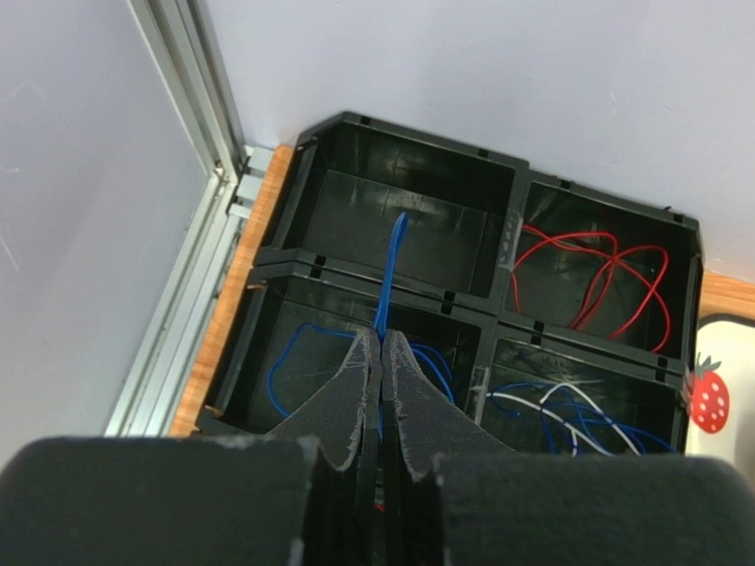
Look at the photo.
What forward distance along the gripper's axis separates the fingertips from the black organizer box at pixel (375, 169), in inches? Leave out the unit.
10.6
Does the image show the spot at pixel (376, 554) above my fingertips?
no
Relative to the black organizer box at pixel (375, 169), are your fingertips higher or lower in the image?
lower
